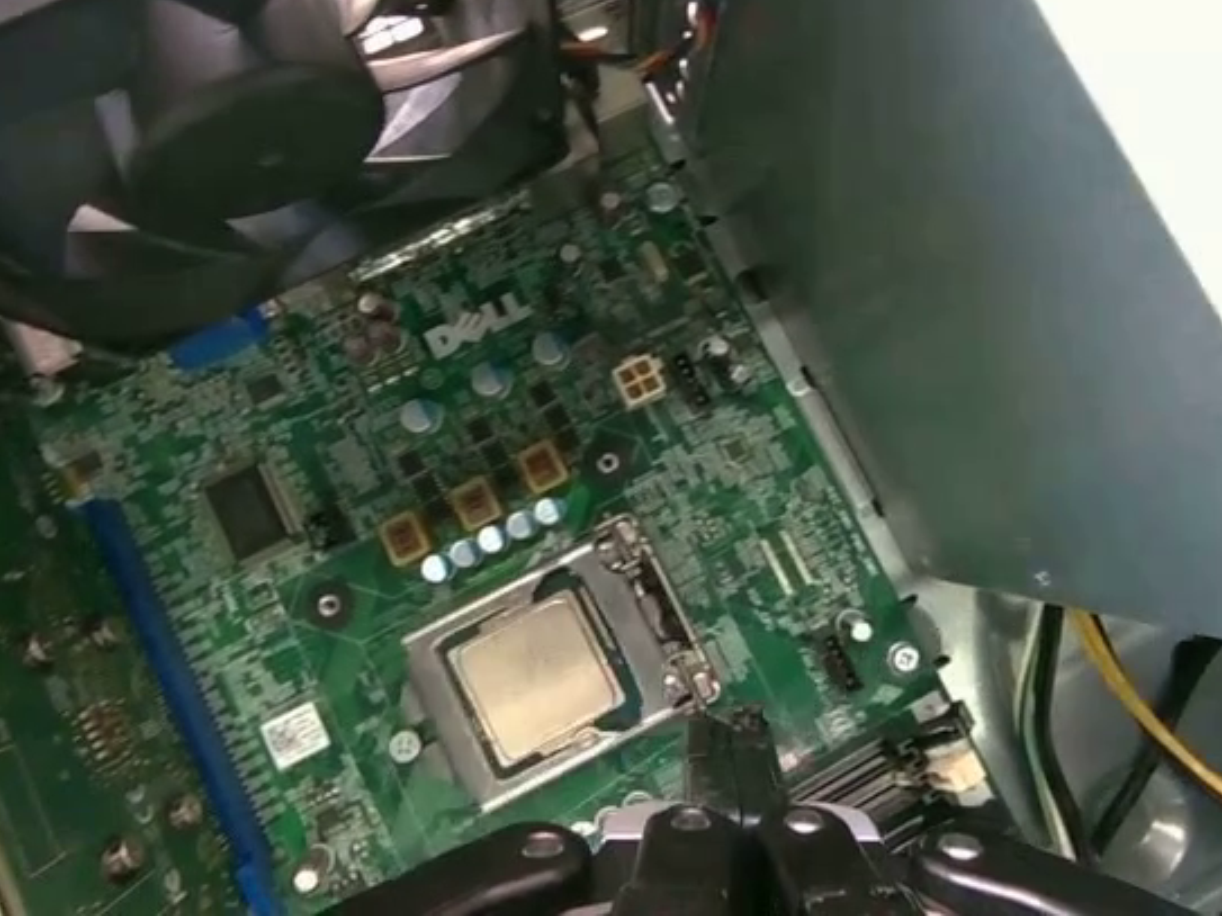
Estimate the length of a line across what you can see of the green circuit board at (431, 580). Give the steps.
Actual span ≈ 16.0 cm
Endpoints: (204, 694), (792, 400)
Span in the image = √((792 − 204)² + (694 − 400)²) = 657 px
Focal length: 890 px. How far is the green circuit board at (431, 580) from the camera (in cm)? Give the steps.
Distance from the camera = focal length × actual span ÷ span in the image = 890 × 16.0 ÷ 657 = 21.7 cm
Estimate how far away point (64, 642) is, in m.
0.174
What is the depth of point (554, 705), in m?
0.210
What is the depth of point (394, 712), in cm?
21.3
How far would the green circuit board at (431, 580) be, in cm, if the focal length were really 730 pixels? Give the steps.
Distance from the camera = focal length × actual span ÷ span in the image = 730 × 16.0 ÷ 657 = 17.8 cm
